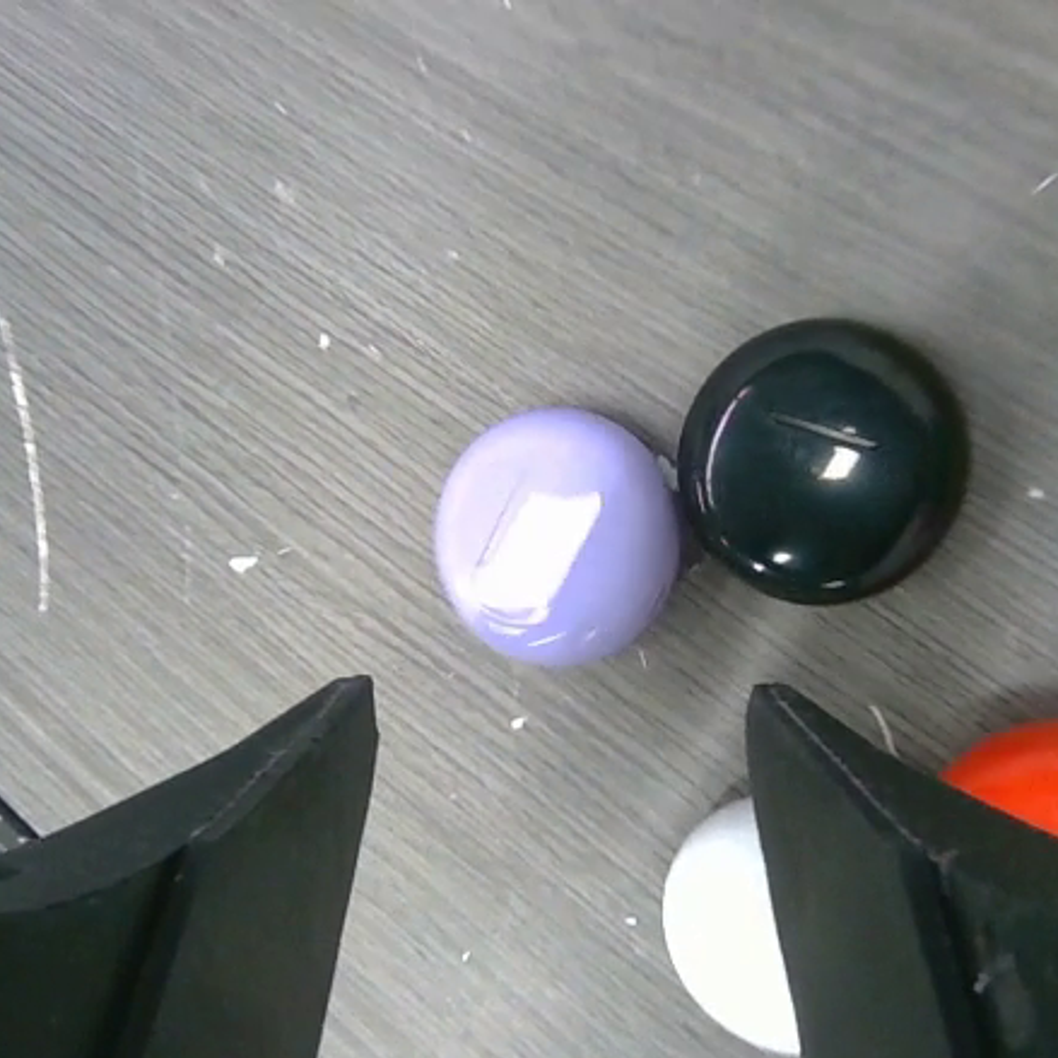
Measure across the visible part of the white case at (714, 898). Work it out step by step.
Real size ≈ 4.4 cm
Endpoints: (699, 822), (742, 1039)
Size in the image = sqrt((742 - 699)^2 + (1039 - 822)^2) = 221 px
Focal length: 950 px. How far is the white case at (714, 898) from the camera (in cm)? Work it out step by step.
Depth = focal length * real size / size in the image = 950 * 4.4 / 221 = 18.9 cm
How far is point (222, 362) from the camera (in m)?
0.220
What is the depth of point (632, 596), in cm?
17.0
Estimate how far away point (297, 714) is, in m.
0.128
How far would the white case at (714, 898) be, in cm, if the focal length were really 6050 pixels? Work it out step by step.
Depth = focal length * real size / size in the image = 6050 * 4.4 / 221 = 120.5 cm
